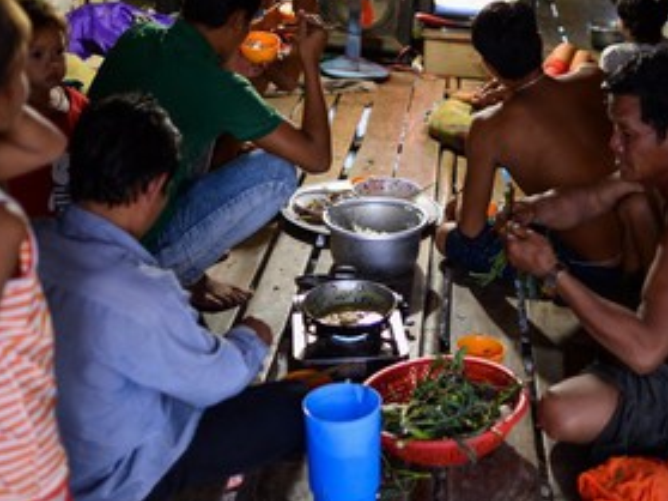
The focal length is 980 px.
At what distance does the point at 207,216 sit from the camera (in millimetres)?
4694

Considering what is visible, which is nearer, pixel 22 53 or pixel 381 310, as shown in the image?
pixel 22 53

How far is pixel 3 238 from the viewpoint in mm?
2323

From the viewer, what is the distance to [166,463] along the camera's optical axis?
340 centimetres

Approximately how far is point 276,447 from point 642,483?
1280mm

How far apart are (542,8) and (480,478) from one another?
1400 cm

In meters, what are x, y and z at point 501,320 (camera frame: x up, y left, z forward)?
(-0.32, -0.79, 4.60)

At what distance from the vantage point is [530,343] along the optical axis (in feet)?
14.5

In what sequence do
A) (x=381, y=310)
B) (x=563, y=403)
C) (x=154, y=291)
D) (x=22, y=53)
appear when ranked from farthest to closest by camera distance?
(x=381, y=310)
(x=563, y=403)
(x=154, y=291)
(x=22, y=53)

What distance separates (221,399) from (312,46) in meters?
1.93

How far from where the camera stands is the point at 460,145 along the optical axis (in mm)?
6798

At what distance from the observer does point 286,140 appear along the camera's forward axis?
436 centimetres

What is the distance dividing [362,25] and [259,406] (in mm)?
5682

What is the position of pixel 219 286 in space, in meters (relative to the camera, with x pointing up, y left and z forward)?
(-0.17, 0.56, 4.92)

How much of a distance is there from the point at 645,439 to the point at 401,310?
1.34m

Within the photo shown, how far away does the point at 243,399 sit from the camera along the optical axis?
360cm

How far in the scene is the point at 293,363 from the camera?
162 inches

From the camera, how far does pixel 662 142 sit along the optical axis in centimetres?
349

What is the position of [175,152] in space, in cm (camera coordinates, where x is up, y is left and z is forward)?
(31, 49, 306)

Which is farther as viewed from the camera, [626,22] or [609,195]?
[626,22]

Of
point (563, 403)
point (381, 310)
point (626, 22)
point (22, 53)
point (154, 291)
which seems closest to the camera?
point (22, 53)

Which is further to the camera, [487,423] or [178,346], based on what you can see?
[487,423]

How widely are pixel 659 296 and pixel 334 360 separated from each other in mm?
1334
